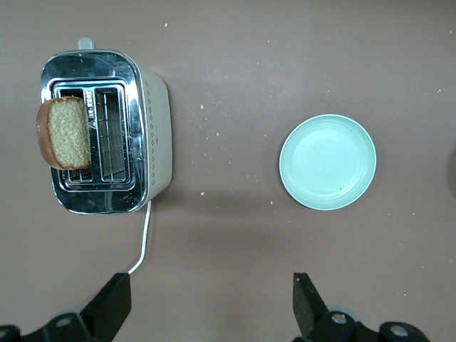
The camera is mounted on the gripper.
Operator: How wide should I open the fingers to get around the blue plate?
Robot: Around 0.196 metres
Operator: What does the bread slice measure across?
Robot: Around 0.066 metres
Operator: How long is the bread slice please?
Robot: Around 0.099 metres
